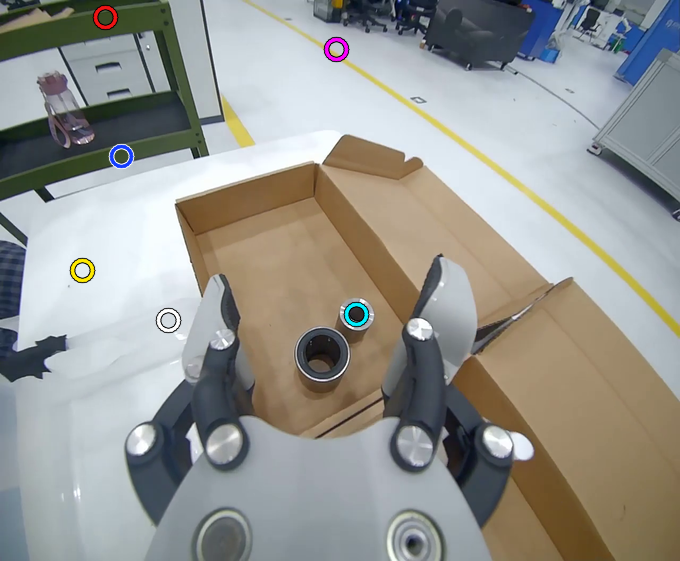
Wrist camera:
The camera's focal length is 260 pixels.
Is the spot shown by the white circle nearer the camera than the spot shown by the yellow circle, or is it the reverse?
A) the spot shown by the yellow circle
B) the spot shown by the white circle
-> B)
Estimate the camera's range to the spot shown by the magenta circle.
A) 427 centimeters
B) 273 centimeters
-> B)
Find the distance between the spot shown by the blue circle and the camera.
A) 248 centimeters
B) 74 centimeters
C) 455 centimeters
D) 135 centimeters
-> B)
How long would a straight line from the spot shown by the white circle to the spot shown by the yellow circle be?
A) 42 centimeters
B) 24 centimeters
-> B)
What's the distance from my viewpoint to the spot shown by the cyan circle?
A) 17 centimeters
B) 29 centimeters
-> B)
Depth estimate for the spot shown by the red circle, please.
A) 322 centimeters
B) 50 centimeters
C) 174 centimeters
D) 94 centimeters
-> B)
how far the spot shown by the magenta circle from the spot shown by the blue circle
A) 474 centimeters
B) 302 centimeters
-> B)
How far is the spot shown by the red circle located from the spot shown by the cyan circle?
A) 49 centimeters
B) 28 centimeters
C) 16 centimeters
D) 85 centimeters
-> D)
